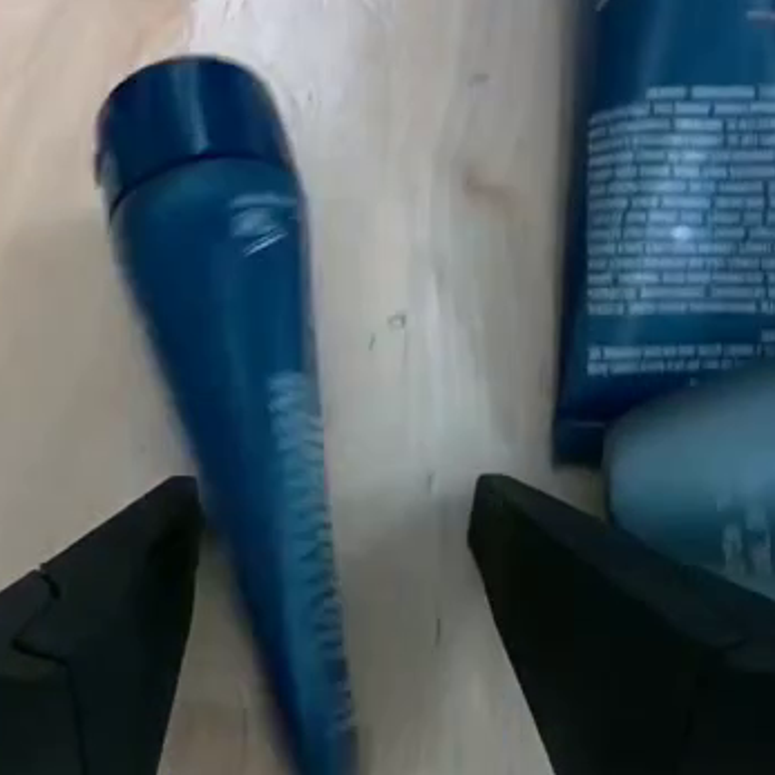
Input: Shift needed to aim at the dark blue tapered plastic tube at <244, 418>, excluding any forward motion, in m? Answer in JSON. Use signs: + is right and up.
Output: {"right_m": -0.015, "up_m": 0.023}
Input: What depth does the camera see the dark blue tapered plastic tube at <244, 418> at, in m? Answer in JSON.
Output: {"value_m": 0.085}
